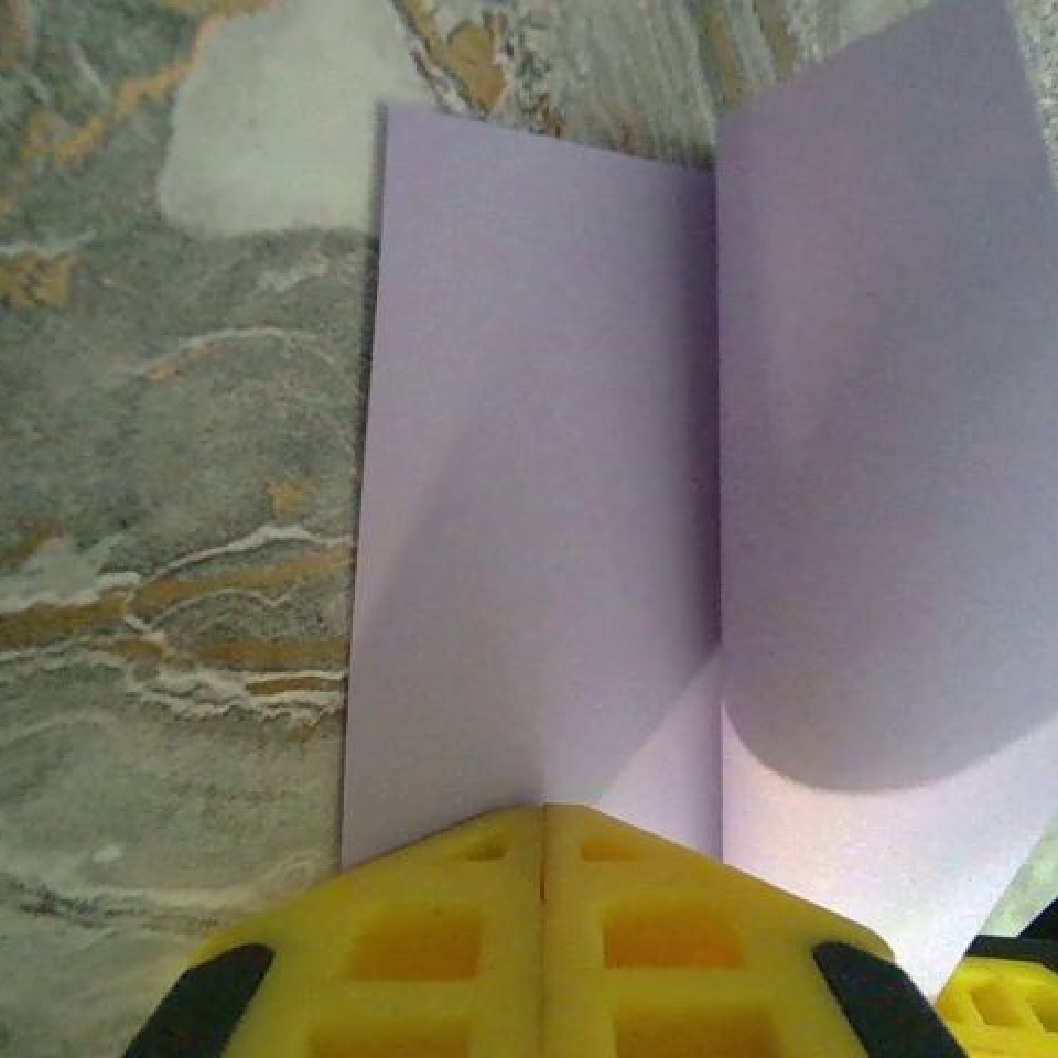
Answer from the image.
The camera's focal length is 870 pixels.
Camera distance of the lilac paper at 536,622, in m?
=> 0.079 m
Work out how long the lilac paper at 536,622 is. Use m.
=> 0.061 m
